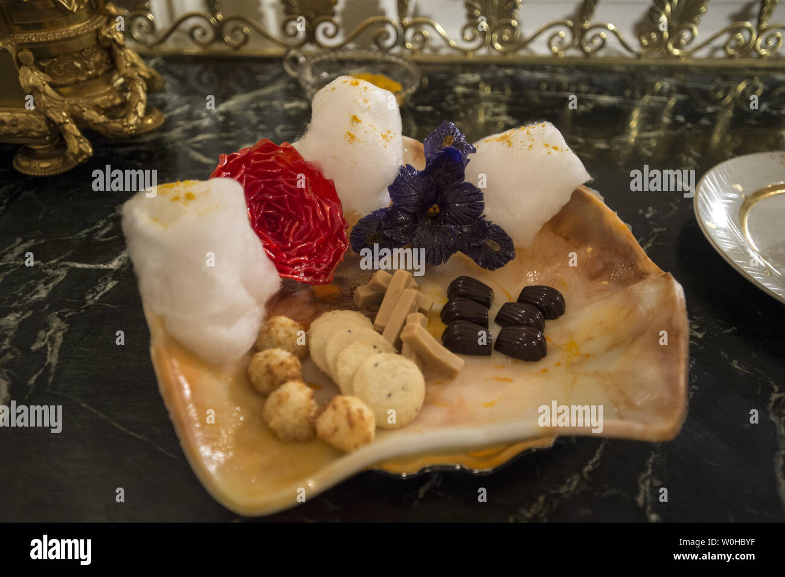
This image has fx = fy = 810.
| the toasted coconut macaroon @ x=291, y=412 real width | 4 centimeters |
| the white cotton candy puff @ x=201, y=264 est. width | 8 centimeters |
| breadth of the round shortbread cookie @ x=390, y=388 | 5 centimeters |
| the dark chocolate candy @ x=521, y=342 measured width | 2 centimeters |
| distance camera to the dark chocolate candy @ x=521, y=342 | 55 centimeters |
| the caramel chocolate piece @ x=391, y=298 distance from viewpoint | 58 centimeters |
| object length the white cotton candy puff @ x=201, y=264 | 12 centimeters |
